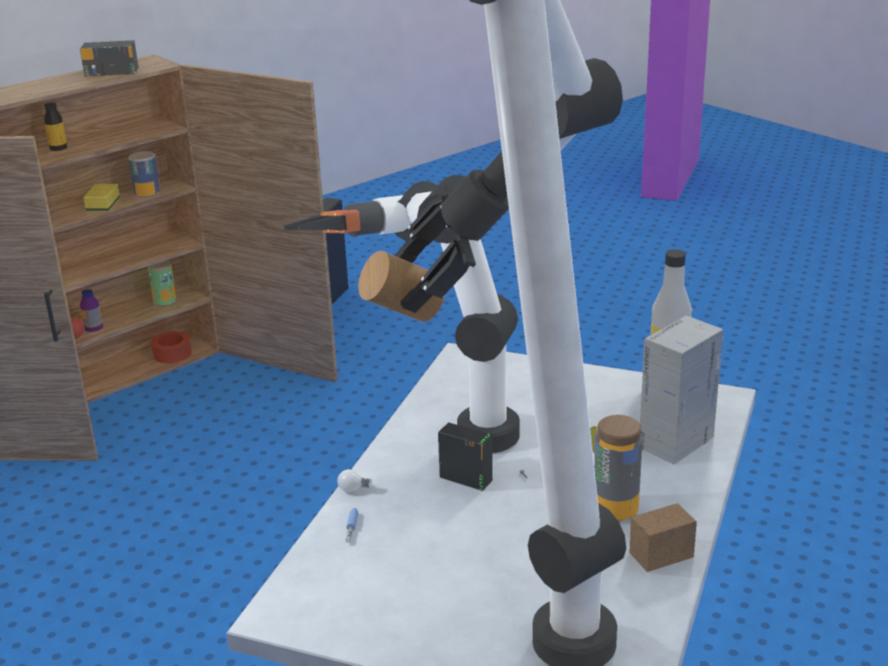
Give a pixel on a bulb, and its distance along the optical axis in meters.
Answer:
(352, 481), 1.670 meters

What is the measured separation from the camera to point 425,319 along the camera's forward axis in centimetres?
146.8

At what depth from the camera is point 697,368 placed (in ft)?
5.512

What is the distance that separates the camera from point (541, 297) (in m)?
1.209

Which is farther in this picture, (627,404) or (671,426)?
(627,404)

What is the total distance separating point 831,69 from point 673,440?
3836 millimetres

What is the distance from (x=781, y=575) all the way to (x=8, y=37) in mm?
2793

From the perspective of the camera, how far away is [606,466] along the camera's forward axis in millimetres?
1570

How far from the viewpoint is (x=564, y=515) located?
129.5cm

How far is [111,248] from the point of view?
11.356 feet

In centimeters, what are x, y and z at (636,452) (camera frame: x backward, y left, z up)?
(-156.2, -25.1, -15.5)

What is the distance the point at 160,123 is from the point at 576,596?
7.854 feet

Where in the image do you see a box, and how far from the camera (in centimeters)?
[680, 388], 166.3 centimeters

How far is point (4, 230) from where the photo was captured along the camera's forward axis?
284.1 cm

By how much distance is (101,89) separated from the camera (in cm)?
327.5

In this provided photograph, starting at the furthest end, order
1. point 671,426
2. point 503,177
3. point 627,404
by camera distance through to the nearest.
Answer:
point 627,404 > point 671,426 > point 503,177

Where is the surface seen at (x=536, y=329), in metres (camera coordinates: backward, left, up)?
(-1.225, -0.094, 0.003)

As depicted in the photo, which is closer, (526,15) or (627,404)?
(526,15)

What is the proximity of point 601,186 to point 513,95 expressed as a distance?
12.067 feet
